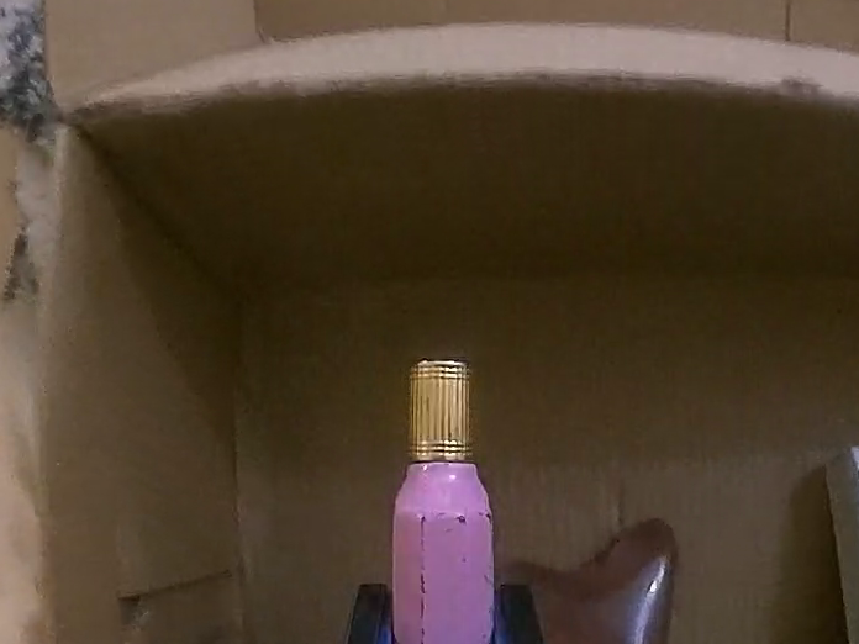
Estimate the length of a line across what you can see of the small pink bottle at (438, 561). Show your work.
Real span ≈ 1.5 cm
Edge pixels: (393, 561), (494, 561)
Span in pixels = 494 - 393 = 101 px
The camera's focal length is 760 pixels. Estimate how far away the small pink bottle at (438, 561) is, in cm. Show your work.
Distance = focal length · real span / span in pixels = 760 · 1.5 / 101 = 11.3 cm
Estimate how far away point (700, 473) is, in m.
0.21
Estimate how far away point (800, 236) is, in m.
0.18
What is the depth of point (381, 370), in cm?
21.2
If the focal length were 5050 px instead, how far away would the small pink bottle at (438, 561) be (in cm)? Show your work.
Distance = focal length · real span / span in pixels = 5050 · 1.5 / 101 = 75.0 cm
